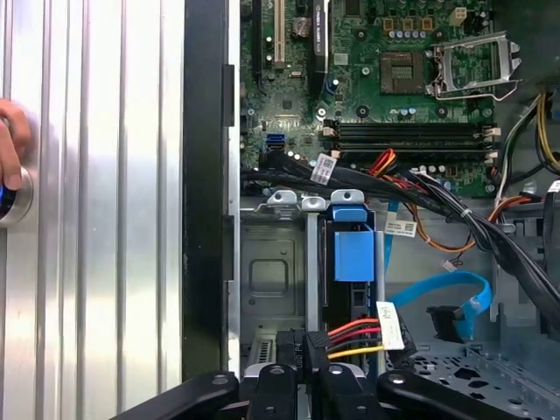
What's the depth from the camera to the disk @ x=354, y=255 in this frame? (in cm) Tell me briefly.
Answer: The disk @ x=354, y=255 sits 18.2 centimeters from the camera.
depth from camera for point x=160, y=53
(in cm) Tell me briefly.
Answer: The distance between the lens and point x=160, y=53 is 35.0 centimeters.
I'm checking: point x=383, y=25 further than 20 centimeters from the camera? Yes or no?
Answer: Yes.
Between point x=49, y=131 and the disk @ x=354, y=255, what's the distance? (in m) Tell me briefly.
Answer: The distance from point x=49, y=131 to the disk @ x=354, y=255 is 0.333 meters.
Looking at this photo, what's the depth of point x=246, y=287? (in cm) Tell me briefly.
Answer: The camera is separated from point x=246, y=287 by 33.3 centimeters.
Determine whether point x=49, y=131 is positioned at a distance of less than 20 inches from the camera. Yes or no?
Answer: Yes.
